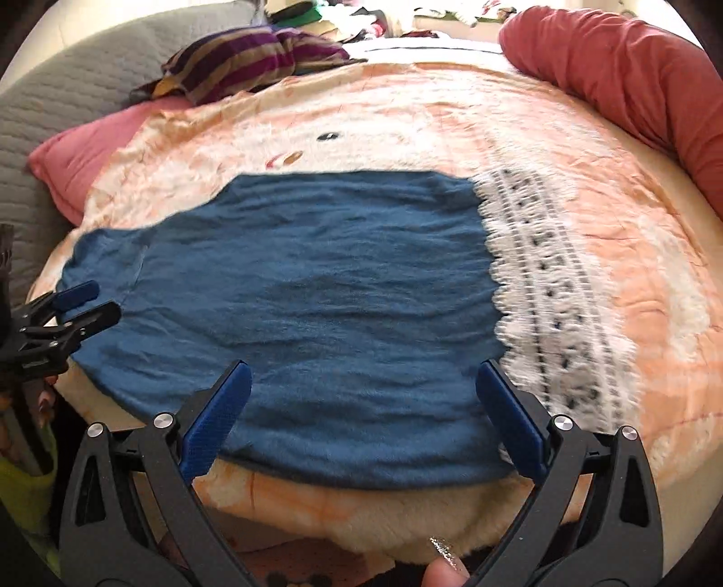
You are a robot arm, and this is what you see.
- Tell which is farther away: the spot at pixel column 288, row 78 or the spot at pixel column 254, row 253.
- The spot at pixel column 288, row 78
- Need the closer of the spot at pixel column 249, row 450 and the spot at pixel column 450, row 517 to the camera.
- The spot at pixel column 450, row 517
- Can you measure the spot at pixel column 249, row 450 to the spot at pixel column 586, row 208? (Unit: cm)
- 30.2cm
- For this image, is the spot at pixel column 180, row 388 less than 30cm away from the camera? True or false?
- True
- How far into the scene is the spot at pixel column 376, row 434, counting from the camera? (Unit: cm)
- 10.8cm
